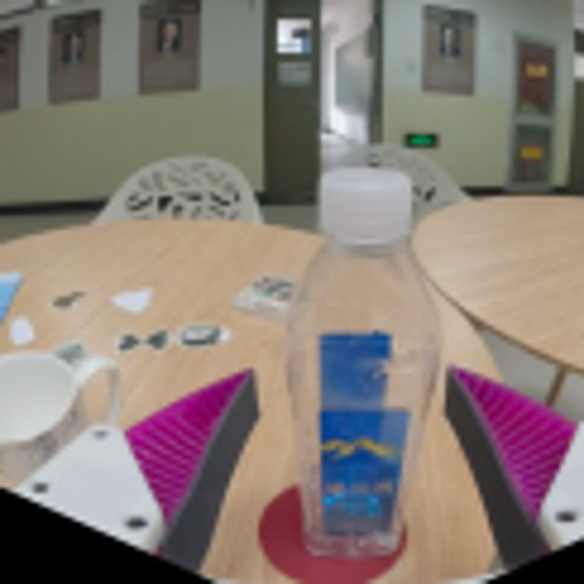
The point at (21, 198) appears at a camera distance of 3.7 meters.
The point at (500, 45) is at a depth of 3.4 meters.
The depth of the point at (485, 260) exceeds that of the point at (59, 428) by 0.4 meters.
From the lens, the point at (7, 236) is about 3.2 meters away.
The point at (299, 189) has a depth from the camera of 4.1 meters.
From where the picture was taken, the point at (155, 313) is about 0.5 meters away.
